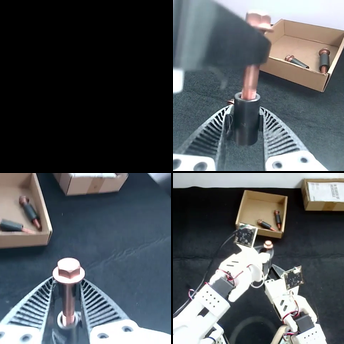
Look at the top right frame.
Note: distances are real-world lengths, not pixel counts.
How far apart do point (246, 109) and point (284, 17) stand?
1.285 ft

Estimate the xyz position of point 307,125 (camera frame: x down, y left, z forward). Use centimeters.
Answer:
(5.7, -6.8, 23.3)

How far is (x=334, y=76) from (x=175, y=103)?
11.52 inches

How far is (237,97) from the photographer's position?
4.66 inches

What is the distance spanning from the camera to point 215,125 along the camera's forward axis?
0.102 m

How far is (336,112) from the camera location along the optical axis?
247 millimetres

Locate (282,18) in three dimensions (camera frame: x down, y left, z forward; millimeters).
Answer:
(-183, -65, 443)

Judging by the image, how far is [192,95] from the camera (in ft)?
0.975

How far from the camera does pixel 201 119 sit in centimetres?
25.6

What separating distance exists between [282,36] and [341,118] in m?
0.246

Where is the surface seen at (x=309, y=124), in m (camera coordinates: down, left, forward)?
(0.055, -0.072, 0.235)

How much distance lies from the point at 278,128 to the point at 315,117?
0.510 ft

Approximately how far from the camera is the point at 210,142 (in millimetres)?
89

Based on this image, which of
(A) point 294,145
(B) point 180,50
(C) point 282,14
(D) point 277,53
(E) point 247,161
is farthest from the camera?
(C) point 282,14

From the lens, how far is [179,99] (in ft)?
0.966

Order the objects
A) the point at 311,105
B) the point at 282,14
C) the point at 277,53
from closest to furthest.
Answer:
the point at 311,105 → the point at 277,53 → the point at 282,14

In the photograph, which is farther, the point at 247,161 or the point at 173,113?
the point at 173,113

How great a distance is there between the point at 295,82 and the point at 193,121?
0.599ft

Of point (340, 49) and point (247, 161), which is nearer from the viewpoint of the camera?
point (247, 161)

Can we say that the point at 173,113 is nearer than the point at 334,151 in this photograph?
No

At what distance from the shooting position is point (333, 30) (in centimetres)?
34.8

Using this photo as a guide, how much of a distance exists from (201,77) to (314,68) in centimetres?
22.6

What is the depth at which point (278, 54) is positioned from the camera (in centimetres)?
35.5
